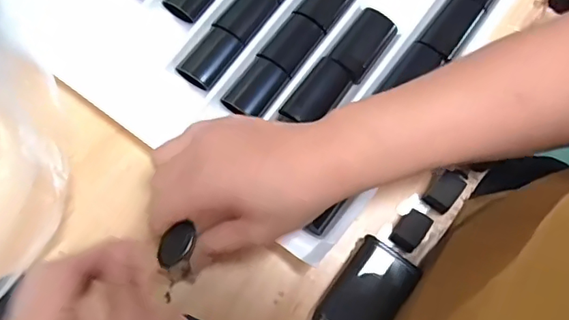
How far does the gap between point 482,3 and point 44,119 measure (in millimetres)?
354

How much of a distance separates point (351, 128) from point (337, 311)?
14.5cm

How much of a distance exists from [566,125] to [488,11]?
0.157 meters

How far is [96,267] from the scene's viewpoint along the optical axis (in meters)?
0.279

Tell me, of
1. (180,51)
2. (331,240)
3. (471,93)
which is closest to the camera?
(471,93)

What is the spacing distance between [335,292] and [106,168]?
191 mm

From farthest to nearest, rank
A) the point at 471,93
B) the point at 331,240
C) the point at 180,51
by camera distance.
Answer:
the point at 180,51
the point at 331,240
the point at 471,93

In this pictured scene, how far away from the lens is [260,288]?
0.376 meters

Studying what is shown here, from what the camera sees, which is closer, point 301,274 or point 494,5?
point 301,274

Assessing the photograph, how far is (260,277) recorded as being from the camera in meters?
0.378

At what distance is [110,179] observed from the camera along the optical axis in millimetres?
388

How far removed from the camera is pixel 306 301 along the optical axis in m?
0.373

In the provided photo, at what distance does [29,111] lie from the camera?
38.3 cm

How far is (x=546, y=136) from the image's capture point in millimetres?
313

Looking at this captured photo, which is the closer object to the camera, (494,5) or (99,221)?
(99,221)

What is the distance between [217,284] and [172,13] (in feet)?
0.720

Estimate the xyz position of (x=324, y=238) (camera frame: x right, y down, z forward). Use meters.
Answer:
(0.028, 0.055, 0.364)

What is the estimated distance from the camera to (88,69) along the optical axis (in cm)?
44.8

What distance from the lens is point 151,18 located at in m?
0.438

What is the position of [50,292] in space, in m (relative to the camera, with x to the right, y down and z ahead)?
(-0.118, 0.067, 0.261)

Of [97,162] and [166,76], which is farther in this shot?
[166,76]

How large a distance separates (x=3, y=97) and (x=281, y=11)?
0.218 metres

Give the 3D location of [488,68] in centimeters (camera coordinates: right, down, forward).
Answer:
(12.0, -5.4, 30.8)
